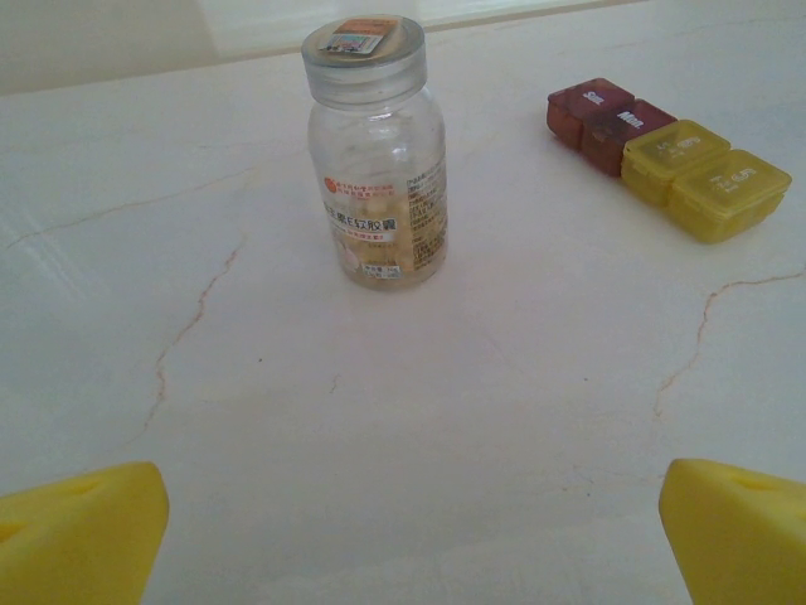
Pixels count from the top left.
Question: How much does the wrist need to advance for the fingertips to be even with the dark red container at pixel [574, 103]? Reply in plain English.
Answer: 20.4 centimetres along the approach axis.

Question: Hey, is the hand aimed at the printed label at pixel [357, 37] to within about 3.5 centimetres?
Answer: no

Question: Does the bottle at pixel [375, 126] lie closer than 5 centimetres to the tips of the claw?
Answer: no

Question: to point at the dark red container at pixel [574, 103] how must the gripper move in left right and up down
Reply in plain English.
Answer: Move 8.5 centimetres to the right and 5.4 centimetres up.

Question: the depth at the printed label at pixel [357, 37]? Reply in plain English.
Answer: The camera is 15.4 centimetres from the printed label at pixel [357, 37].

